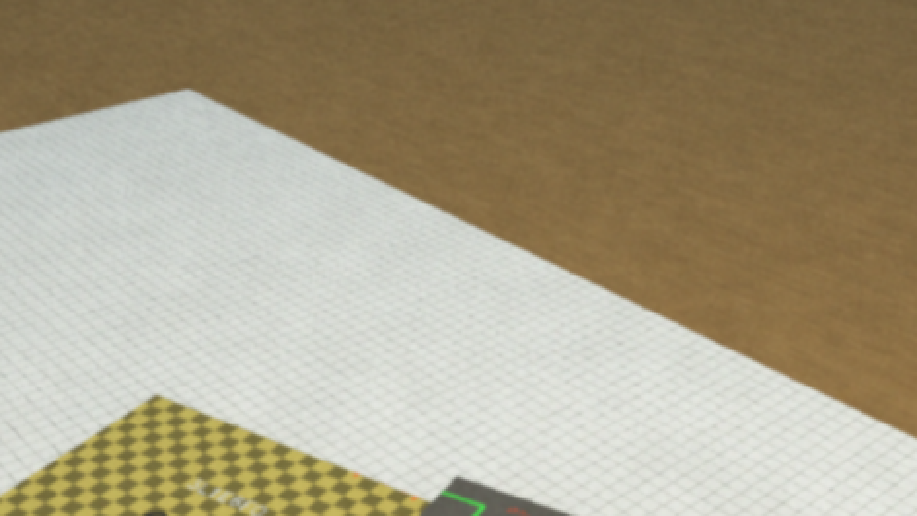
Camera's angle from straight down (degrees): 64
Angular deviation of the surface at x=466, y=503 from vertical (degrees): 90
